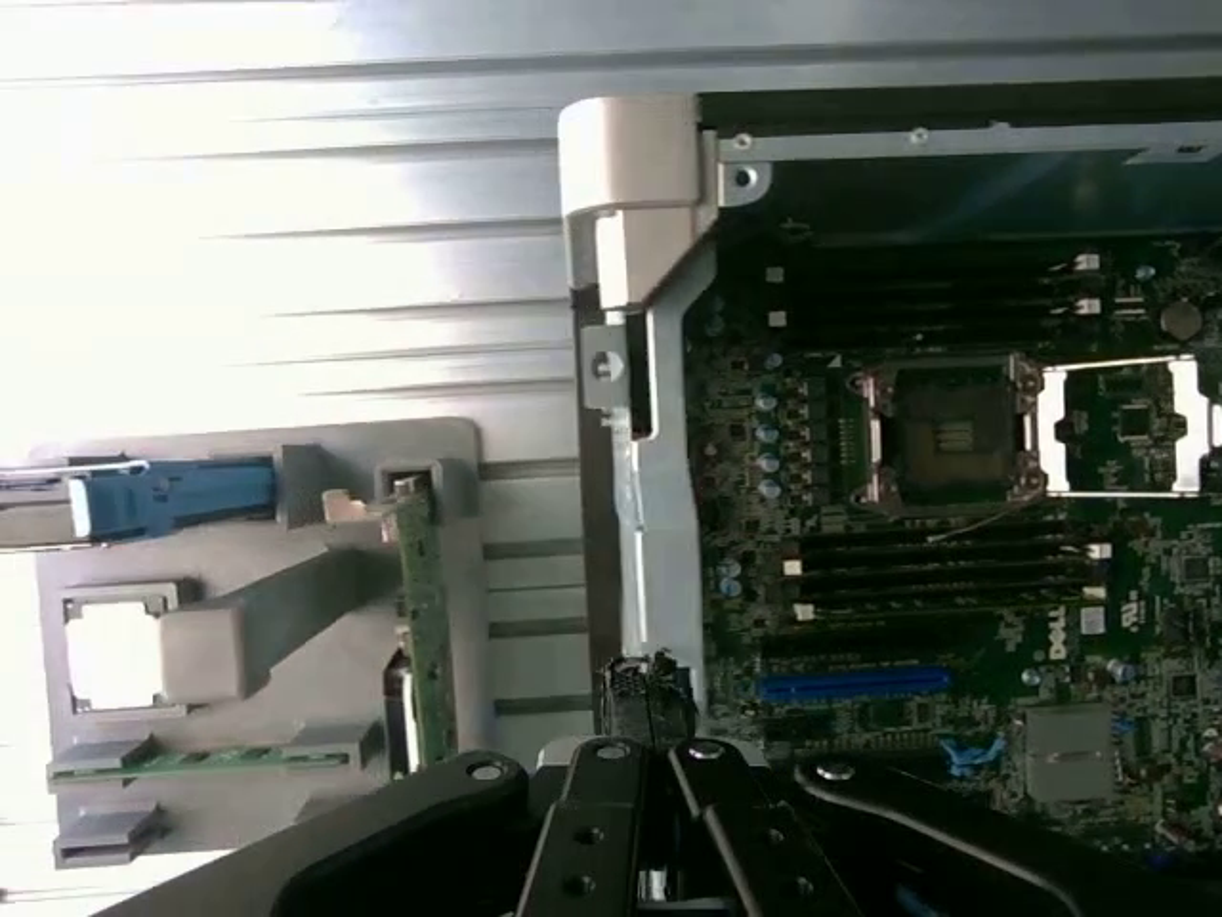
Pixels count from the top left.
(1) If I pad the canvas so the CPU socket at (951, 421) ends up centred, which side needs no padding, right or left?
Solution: left
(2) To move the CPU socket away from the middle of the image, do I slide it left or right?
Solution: right
